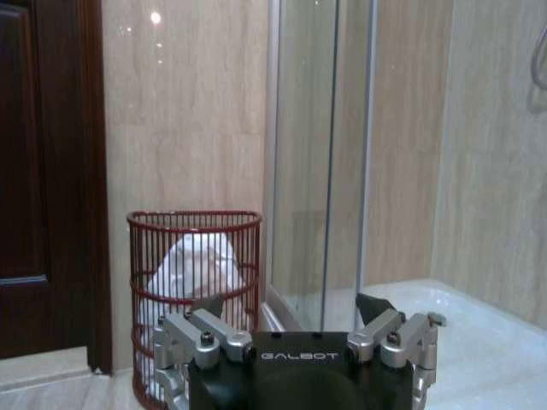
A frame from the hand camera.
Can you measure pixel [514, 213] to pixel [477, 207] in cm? Estimated: 12.6 centimeters.
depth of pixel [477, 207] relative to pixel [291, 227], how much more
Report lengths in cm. I'd say 27.9 centimeters.
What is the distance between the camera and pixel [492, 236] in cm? Estimated at 107.3 centimeters.
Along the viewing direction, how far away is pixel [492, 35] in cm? I'd estimate 109.4 centimeters.
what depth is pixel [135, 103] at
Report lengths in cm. That's 83.1 centimeters.
